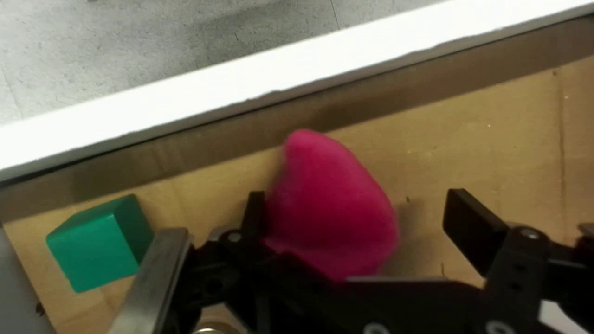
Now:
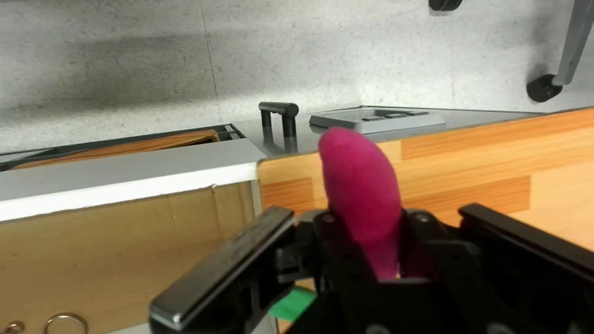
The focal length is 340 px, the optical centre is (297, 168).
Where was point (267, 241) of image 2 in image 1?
on the gripper
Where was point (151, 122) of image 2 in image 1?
hidden
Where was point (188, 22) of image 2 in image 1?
out of view
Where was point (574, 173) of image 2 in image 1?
out of view
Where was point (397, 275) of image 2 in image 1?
on the gripper
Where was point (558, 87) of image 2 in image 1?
out of view
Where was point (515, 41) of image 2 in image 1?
out of view
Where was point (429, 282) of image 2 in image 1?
on the gripper
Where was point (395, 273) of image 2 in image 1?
on the gripper
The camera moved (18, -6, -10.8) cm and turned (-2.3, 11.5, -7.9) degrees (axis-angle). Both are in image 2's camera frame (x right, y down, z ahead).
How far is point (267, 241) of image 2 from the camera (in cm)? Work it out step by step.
Same point in image 1: it moves with the camera, so can't triangulate
Depth ≈ 11.0 cm
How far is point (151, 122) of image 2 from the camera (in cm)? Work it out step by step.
Same point in image 1: hidden, so can't triangulate
Depth ≈ 77.5 cm
